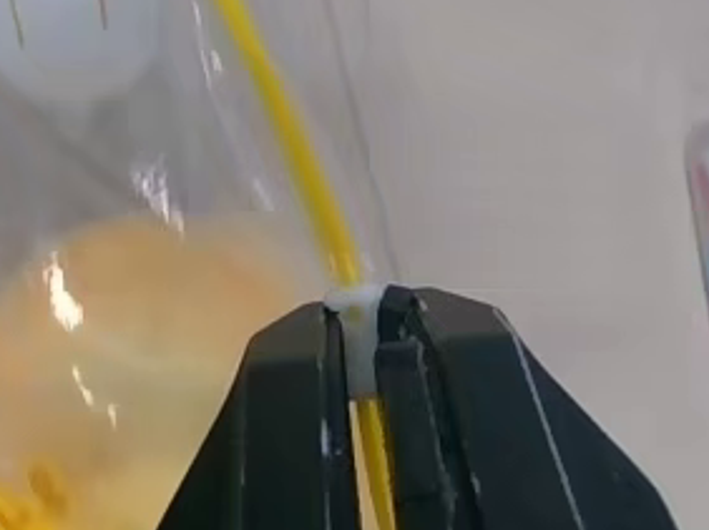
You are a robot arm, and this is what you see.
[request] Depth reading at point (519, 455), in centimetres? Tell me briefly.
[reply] Looking through the camera, point (519, 455) is about 7.1cm away.
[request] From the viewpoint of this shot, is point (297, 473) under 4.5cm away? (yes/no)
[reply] no
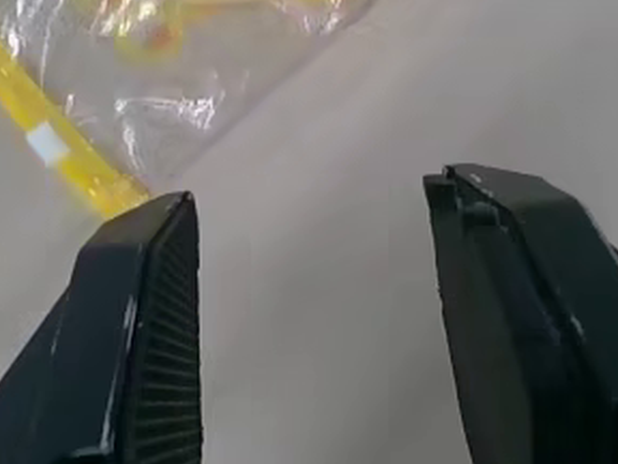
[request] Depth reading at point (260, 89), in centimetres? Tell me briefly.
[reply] Looking through the camera, point (260, 89) is about 20.1cm away.
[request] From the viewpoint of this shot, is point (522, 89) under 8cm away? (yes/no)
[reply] no
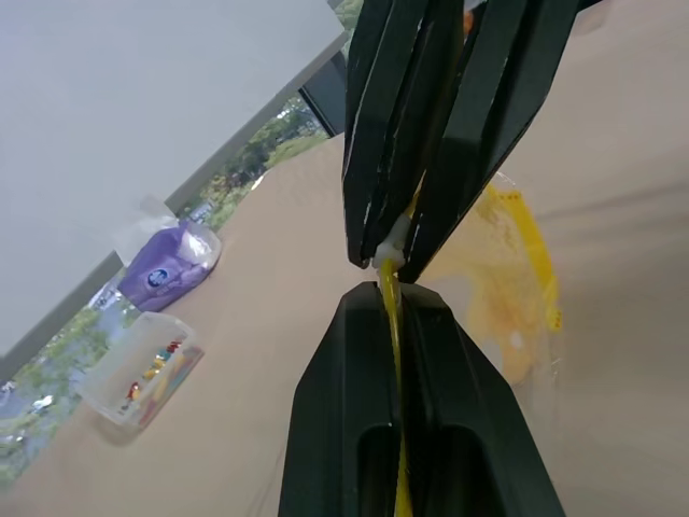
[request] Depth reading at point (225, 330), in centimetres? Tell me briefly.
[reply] Looking through the camera, point (225, 330) is about 40.1cm away.
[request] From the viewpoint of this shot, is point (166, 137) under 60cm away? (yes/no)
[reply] no
